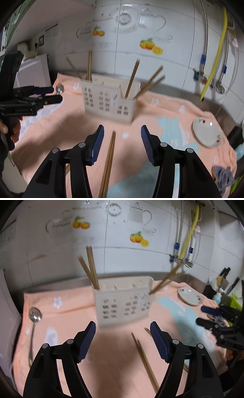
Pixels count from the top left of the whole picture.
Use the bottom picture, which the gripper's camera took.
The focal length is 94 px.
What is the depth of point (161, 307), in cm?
41.2
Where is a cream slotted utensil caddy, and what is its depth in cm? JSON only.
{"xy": [123, 305], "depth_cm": 25.3}
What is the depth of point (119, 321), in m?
0.288
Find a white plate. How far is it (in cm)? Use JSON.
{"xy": [190, 296], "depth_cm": 50.4}
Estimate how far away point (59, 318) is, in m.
0.292
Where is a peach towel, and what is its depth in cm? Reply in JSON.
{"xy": [69, 309], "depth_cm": 32.6}
